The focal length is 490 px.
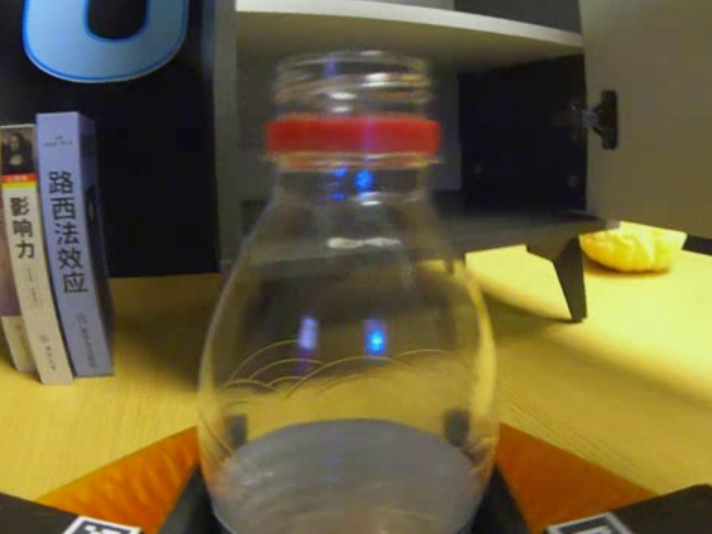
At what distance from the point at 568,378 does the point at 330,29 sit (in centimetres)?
40.4

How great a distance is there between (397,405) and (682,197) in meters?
0.390

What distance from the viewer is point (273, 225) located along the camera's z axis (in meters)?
0.091

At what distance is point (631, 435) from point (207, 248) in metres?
0.666

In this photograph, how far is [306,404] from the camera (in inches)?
3.44

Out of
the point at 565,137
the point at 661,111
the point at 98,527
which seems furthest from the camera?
the point at 565,137

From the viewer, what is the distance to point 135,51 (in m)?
0.620

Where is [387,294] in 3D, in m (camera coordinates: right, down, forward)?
(0.006, 0.006, 0.087)

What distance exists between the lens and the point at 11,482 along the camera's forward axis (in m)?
0.236

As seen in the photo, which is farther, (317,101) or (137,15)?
(137,15)

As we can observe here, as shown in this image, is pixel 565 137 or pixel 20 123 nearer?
pixel 565 137

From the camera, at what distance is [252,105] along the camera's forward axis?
552mm

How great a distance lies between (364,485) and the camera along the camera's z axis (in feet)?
0.289

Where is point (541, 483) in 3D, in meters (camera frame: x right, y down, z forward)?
(0.047, 0.065, 0.106)

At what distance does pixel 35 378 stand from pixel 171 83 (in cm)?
53.7

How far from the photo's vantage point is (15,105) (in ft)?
1.855

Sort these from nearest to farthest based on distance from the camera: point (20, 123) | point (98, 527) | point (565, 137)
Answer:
point (98, 527) → point (565, 137) → point (20, 123)

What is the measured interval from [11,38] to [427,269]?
31.60 inches

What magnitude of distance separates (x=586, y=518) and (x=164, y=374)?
0.408 m

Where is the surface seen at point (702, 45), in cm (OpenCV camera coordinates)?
(29.2, -19.0, 28.0)

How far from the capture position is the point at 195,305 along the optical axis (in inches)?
23.39

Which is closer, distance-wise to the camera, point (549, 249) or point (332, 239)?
point (332, 239)

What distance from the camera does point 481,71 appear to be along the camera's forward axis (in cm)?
56.9
